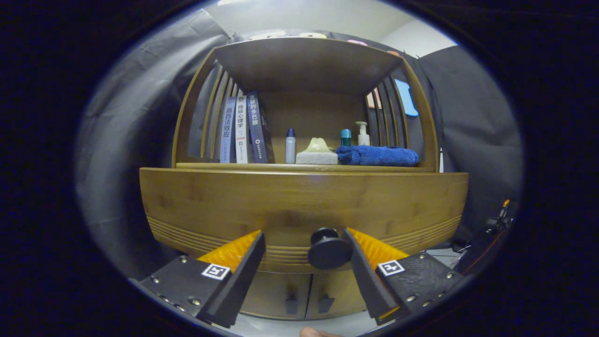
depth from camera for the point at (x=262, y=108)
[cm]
~47.7 cm.

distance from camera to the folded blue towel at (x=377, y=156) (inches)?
~11.5 in.

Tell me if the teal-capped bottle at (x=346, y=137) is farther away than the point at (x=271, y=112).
Nope.

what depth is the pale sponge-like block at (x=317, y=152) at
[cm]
~24.7 cm.

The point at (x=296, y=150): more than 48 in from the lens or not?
Nope.

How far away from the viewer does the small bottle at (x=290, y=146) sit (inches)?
~19.3 in.

